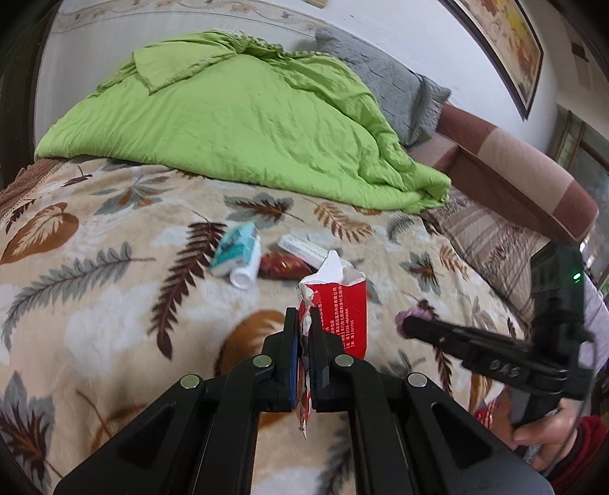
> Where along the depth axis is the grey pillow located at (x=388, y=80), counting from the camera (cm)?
71.4
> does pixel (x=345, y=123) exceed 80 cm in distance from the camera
No
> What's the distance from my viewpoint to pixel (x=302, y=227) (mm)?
432
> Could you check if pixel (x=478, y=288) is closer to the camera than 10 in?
No
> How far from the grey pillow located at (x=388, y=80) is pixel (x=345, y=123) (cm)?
35.9
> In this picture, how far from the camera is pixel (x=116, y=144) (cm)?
33.8
